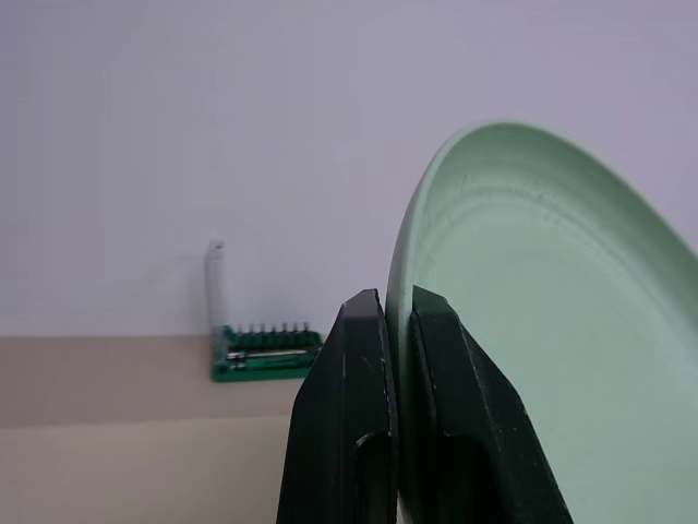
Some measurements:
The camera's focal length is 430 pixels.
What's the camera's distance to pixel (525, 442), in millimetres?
61 mm
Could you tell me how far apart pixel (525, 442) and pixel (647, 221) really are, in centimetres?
18.1 cm
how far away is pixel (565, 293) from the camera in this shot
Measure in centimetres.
16.9 cm
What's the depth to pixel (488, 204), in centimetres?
15.6 cm
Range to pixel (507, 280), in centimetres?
15.1 cm
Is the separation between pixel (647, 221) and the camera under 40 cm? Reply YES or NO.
YES
